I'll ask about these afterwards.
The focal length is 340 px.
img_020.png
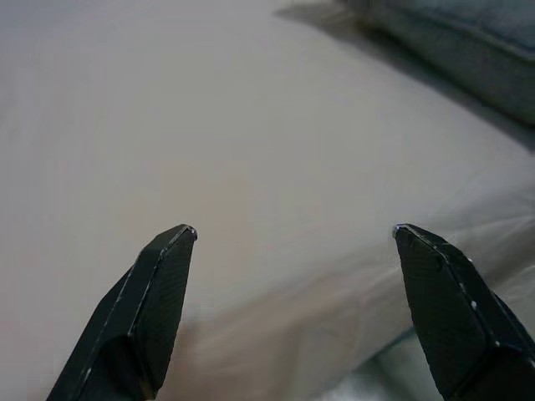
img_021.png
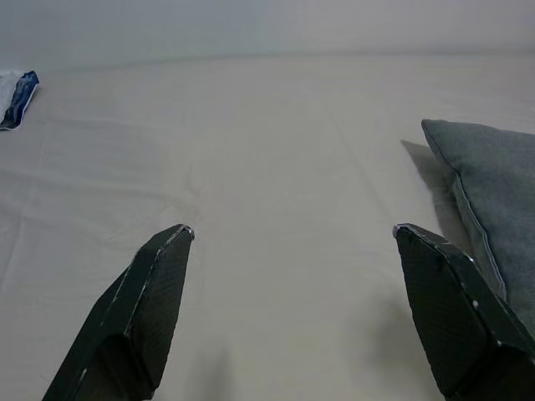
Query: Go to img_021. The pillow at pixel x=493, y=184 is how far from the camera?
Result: Roughly 39.3 centimeters from the viewpoint.
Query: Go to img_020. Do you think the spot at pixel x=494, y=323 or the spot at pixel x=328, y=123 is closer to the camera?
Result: The spot at pixel x=494, y=323, I think.
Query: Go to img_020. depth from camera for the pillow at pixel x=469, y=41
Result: Maybe 28.2 centimeters.
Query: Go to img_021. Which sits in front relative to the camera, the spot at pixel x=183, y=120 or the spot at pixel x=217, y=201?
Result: Pretty sure it's the spot at pixel x=217, y=201.
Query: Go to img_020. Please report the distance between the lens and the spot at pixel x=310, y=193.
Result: Depth: 26.9 centimeters.
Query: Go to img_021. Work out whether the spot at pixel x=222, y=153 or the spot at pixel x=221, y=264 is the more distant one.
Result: Farther: the spot at pixel x=222, y=153
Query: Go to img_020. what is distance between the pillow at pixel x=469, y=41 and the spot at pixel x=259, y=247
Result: About 24.4 centimeters apart.
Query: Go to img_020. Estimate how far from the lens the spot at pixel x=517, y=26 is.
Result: I'd estimate 25.5 centimeters.
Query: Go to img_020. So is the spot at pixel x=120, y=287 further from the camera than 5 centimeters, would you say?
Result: Yes
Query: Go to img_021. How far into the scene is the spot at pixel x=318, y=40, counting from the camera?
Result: The spot at pixel x=318, y=40 sits about 83.4 centimeters away.
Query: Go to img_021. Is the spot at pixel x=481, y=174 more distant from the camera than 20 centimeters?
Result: Yes
